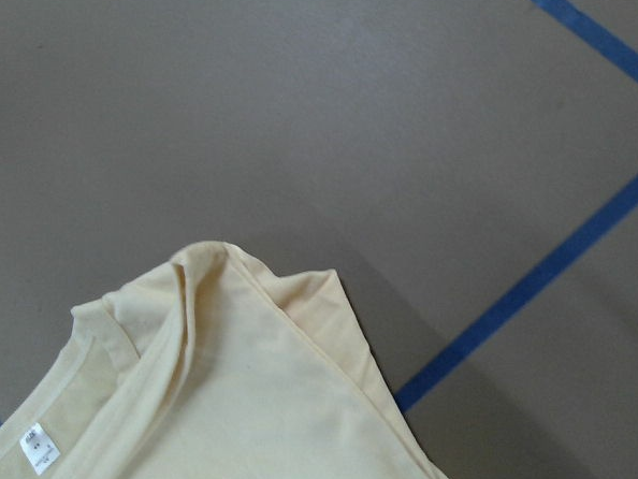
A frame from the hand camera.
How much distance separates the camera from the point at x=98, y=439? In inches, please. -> 11.4 in or so.
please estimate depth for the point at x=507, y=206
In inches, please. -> About 9.3 in.
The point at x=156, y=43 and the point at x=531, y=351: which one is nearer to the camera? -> Looks like the point at x=531, y=351.
